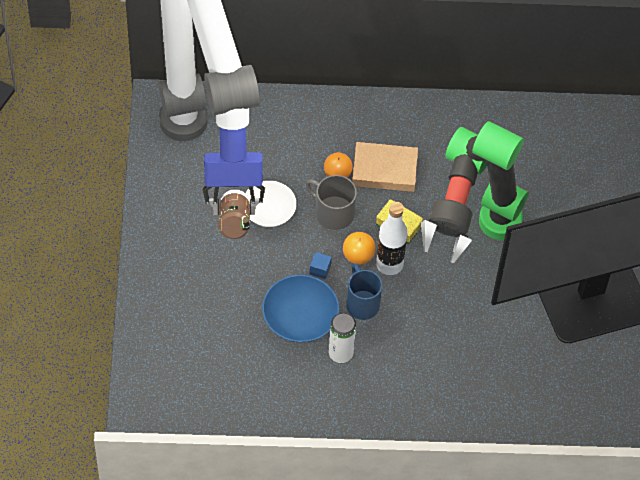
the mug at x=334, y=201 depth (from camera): 4.7 metres
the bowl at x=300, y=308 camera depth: 4.5 metres
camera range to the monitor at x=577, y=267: 4.4 metres
